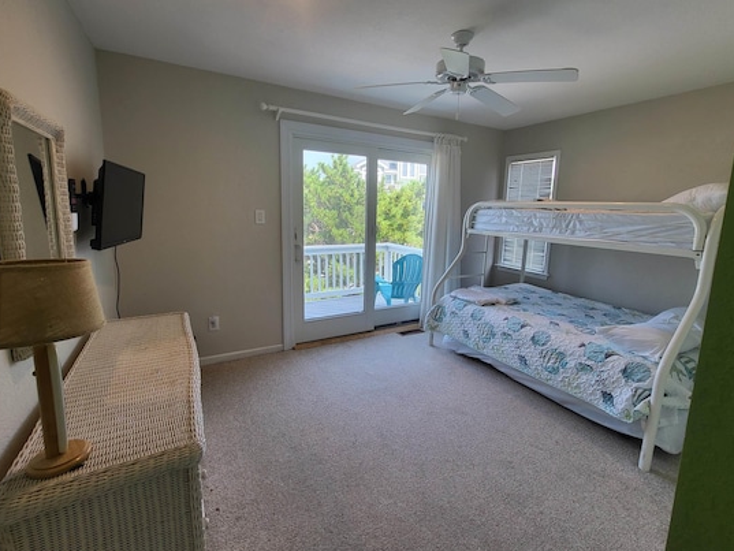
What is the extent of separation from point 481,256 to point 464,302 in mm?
1470

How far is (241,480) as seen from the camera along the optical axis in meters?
1.78

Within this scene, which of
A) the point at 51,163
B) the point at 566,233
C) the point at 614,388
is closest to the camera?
the point at 51,163

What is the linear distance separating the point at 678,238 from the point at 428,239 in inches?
86.6

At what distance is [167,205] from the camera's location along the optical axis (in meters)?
2.63

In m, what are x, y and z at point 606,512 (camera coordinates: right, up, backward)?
(1.09, -1.07, -1.60)

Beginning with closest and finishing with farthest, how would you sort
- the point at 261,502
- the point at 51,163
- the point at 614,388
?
the point at 51,163, the point at 261,502, the point at 614,388

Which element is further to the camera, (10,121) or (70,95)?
(70,95)

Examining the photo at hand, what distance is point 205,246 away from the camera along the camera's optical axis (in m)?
2.81

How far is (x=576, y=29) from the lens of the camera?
6.04 ft

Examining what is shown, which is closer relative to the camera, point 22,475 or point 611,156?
point 22,475

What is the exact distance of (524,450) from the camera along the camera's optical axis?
6.54 feet

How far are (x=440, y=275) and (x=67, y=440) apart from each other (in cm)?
342

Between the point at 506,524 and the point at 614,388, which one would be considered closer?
the point at 506,524

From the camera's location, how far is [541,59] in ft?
7.35

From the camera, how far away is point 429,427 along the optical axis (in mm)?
2185

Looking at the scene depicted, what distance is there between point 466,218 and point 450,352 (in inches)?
49.7

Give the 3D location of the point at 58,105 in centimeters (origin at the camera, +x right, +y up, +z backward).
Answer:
(-136, 75, -155)

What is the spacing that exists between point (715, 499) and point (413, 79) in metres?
2.89

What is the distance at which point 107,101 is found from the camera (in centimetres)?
235

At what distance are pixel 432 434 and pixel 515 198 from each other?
3098 mm

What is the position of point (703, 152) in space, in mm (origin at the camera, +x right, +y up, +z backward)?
(2649, 972, -2633)

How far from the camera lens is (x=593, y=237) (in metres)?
2.35
